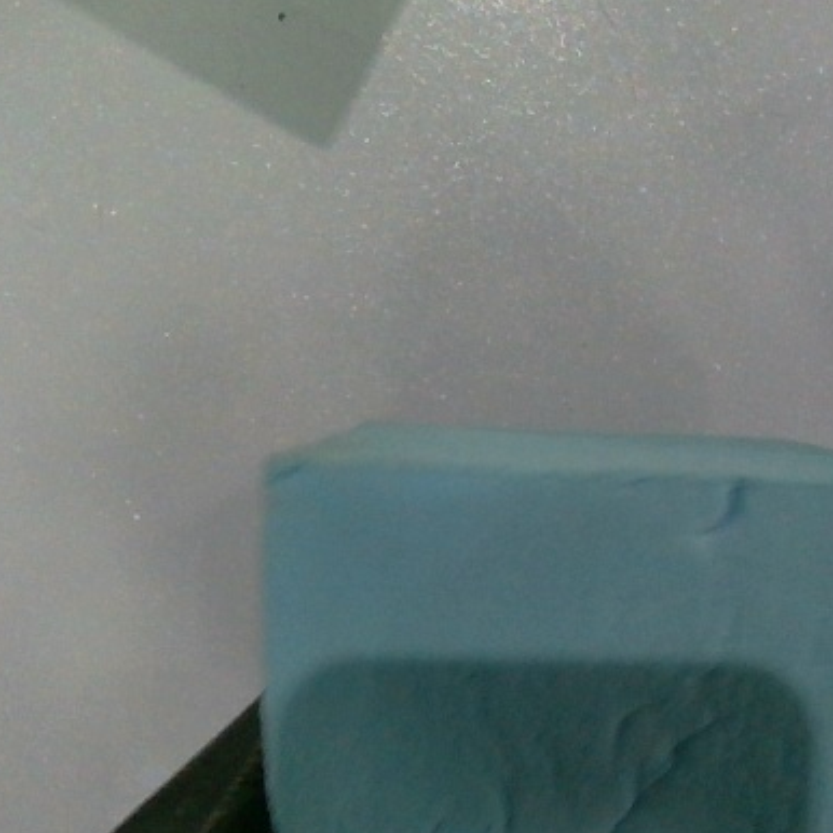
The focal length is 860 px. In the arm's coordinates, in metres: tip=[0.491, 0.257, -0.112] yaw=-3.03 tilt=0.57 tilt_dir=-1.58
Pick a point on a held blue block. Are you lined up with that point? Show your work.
Held blue block: at (650, 752)
Where the gripper would land: (555, 716)
Offset right in the picture ≈ 0.001 m
Offset up in the picture ≈ 0.003 m
Picture right, in the arm's axes = (cos(yaw), sin(yaw)) = (cos(-3.03), sin(-3.03)) = (-0.994, -0.111)
Picture up, in the arm's axes = (-sin(yaw), cos(yaw)) = (0.111, -0.994)
Move = offset right · picture right + offset up · picture up = 0.001 · (-0.994, -0.111) + 0.003 · (0.111, -0.994) = (-0.001, -0.003) m
Goal = tip + move = (0.491, 0.257) + (-0.001, -0.003) = (0.490, 0.254) m
Distance to move = √((-0.001)² + (-0.003)²) = 0.003 m
Lined up (within 0.02 m)? 0.003 < 0.02, so yes
